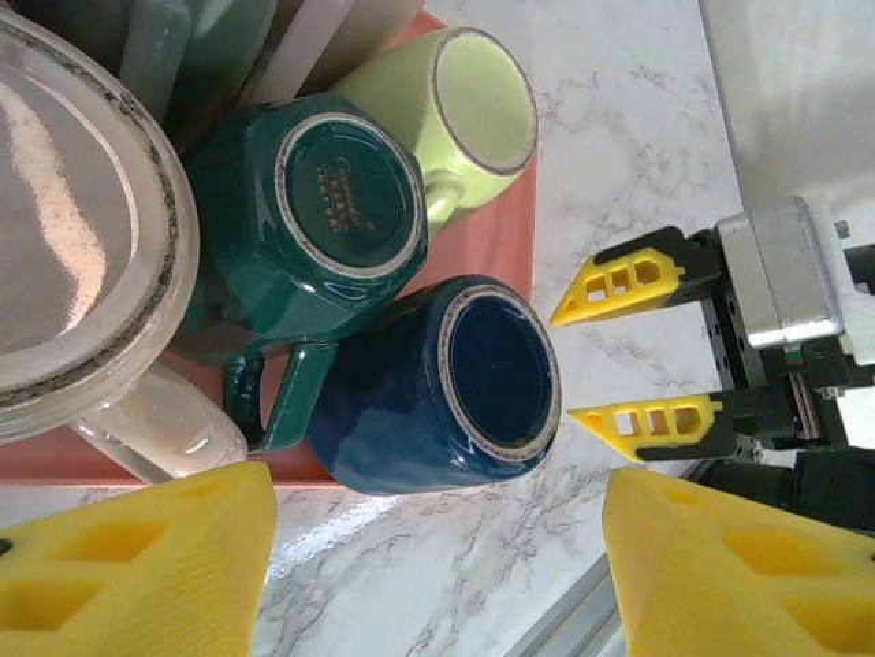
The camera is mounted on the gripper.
Which way would a fan aimed from the light green mug at (451, 95) at the mug handle at (159, 23) push the air, right or left as seen by the camera?
Answer: left
Would the test x < width / 2 evaluate to true for the mug handle at (159, 23)?
Answer: yes
After rotating the image 360 degrees, does the light green mug at (451, 95) appear to the left of the teal mug at (308, 195)?
Answer: no
